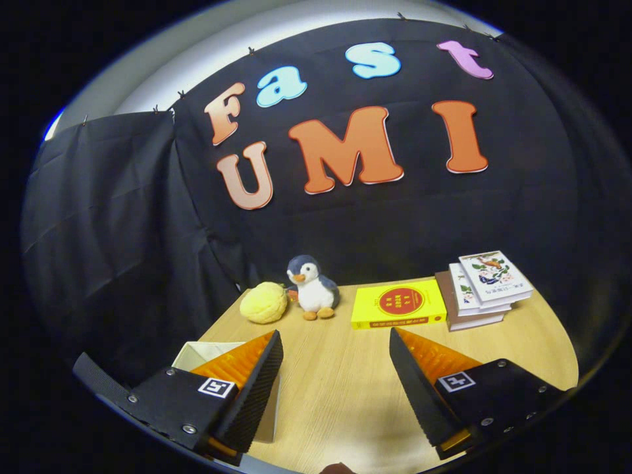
The yellow book @ x=398, y=305 sits 0.538 meters from the camera.
Comparing the yellow puff @ x=263, y=303 and the white box @ x=202, y=355, the more distant object is the yellow puff.
Checking point x=239, y=223 against the toy penguin @ x=313, y=288, the one with less depth is the toy penguin @ x=313, y=288.
The segment joining the yellow book @ x=398, y=305 and the white box @ x=202, y=355 has a length of 0.535 meters.
Point x=357, y=187 sits 0.742 meters from the camera.
The camera's distance to point x=515, y=243 comes out to 0.551 meters.
